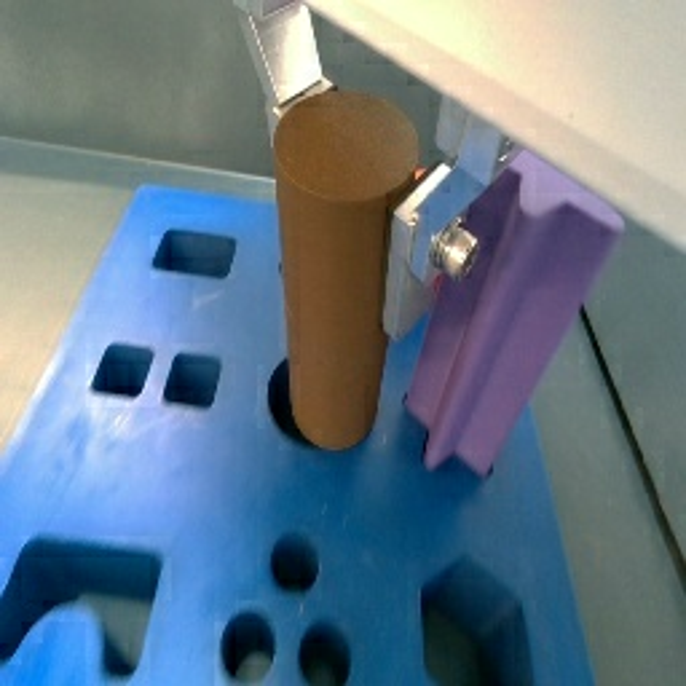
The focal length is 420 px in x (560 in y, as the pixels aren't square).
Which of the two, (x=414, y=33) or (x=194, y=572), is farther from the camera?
(x=194, y=572)

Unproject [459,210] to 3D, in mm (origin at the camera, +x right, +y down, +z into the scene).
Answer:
(33, -26, 110)

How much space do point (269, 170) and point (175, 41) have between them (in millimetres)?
103

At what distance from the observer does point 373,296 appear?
13.1 cm

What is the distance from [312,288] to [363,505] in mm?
78

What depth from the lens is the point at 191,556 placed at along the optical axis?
0.505 feet

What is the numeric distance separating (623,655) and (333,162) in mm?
221

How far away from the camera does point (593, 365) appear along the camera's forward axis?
0.29m

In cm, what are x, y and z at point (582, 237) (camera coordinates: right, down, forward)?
(6.9, -2.2, 11.5)

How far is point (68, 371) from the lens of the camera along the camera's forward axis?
18.9 centimetres

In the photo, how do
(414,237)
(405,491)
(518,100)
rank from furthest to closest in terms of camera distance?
(405,491), (414,237), (518,100)

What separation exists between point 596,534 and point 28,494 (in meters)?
0.27

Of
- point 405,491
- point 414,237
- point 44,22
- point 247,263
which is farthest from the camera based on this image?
point 44,22

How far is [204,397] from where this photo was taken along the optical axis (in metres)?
0.22

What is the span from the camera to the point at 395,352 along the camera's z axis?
0.706 feet

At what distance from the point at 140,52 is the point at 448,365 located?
0.32 metres

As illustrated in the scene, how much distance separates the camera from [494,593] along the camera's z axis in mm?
166

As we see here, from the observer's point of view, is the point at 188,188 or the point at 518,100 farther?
the point at 188,188

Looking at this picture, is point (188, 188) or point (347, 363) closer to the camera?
point (347, 363)

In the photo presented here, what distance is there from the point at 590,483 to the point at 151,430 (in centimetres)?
24.2

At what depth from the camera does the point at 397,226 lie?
0.372ft

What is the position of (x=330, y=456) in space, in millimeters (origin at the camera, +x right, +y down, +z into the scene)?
(-2, 37, 181)

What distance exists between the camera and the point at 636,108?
56mm
